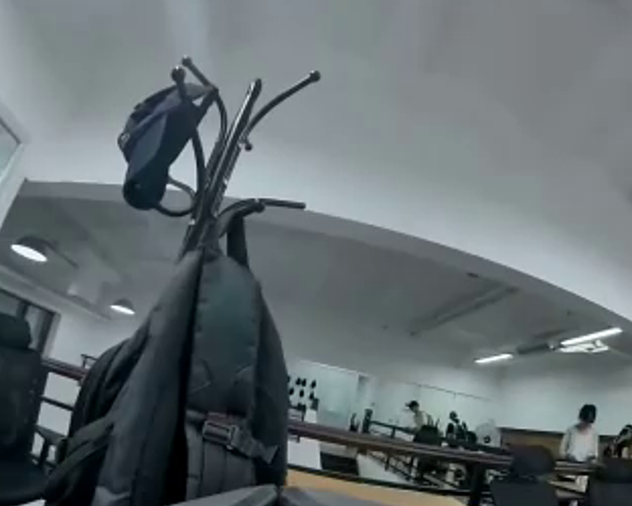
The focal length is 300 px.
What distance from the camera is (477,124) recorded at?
2369 mm

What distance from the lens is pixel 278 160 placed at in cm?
198.8

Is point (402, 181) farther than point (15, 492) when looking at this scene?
Yes

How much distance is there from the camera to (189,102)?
55.2 centimetres

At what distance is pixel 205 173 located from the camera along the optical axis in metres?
0.529

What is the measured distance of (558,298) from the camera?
6.625ft

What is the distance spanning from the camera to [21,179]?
65.80 inches

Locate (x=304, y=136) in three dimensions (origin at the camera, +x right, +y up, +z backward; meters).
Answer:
(-0.066, 0.793, -2.110)

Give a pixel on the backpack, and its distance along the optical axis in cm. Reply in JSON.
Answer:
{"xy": [213, 379], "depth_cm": 29.0}

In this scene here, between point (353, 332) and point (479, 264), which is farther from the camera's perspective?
point (353, 332)

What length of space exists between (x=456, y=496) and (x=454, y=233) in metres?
1.561

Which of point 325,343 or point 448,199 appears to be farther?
point 325,343

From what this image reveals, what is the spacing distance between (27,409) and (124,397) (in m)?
1.717

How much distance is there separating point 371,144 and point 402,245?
29.35 inches

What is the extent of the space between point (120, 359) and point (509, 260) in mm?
2213

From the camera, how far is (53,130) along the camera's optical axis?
191.2cm

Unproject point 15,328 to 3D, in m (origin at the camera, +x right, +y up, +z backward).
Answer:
(-1.552, -0.294, -1.120)

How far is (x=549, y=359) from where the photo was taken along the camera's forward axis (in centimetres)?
504.8
